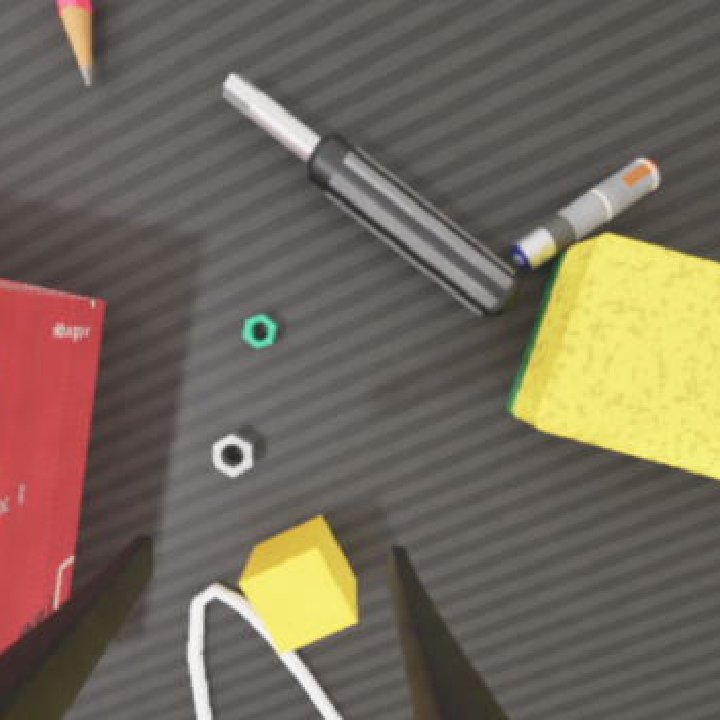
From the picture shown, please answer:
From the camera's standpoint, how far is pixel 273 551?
0.524ft

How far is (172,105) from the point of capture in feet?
0.54

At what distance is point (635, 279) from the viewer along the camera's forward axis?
14.3 centimetres

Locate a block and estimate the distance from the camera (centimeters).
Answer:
(301, 586), 14.6 centimeters

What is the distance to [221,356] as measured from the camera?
0.17 m

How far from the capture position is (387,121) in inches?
6.57

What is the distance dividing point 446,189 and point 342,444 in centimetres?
9.1

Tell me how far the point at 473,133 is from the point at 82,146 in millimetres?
127

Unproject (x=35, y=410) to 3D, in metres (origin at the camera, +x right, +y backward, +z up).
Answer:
(-0.093, -0.134, -0.015)

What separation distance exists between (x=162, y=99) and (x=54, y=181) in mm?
45

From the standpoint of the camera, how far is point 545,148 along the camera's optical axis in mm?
169

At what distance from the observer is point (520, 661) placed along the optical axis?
179 millimetres

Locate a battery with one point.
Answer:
(586,213)

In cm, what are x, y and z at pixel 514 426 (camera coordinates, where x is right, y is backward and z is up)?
(5.2, -17.4, -2.4)

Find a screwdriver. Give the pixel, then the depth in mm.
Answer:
(387, 207), 153 mm

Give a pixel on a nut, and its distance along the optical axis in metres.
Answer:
(226, 461), 0.168 metres

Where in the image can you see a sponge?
(702, 365)

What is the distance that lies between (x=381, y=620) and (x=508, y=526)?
0.190ft

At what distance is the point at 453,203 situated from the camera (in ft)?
0.55
